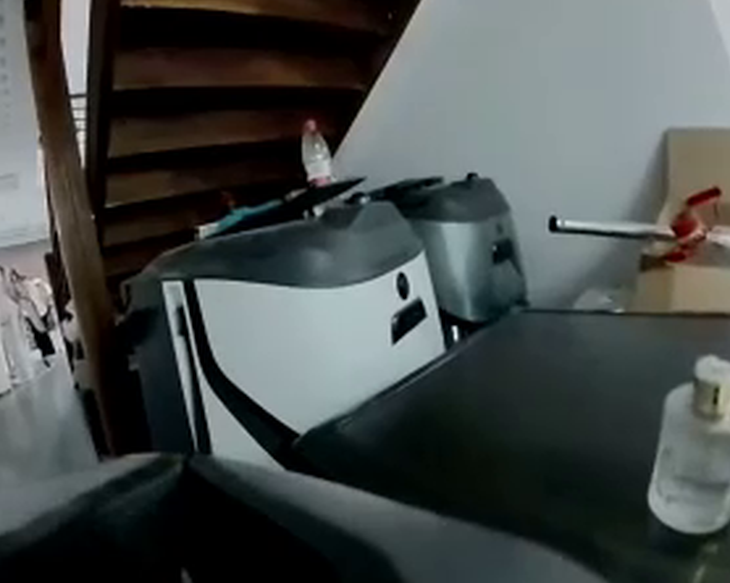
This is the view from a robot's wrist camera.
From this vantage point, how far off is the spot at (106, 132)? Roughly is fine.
107 centimetres
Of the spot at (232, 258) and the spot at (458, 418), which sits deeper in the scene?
the spot at (232, 258)
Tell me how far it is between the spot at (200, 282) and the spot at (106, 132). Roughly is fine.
85 centimetres
